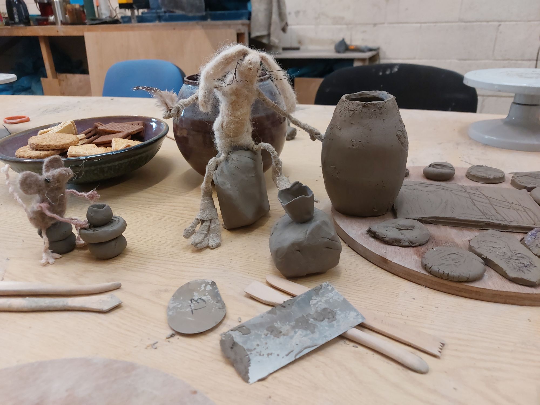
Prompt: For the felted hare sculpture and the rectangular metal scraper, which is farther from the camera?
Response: The felted hare sculpture

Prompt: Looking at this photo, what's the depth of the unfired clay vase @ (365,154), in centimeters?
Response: About 56.9 cm

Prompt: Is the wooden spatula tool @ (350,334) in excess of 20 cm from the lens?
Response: Yes

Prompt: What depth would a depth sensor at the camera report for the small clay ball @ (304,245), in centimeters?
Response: About 50.9 cm

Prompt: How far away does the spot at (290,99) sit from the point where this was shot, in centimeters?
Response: About 65.3 cm

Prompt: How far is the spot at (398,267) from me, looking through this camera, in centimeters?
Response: About 52.6 cm

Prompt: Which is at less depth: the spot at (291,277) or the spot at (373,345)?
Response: The spot at (373,345)

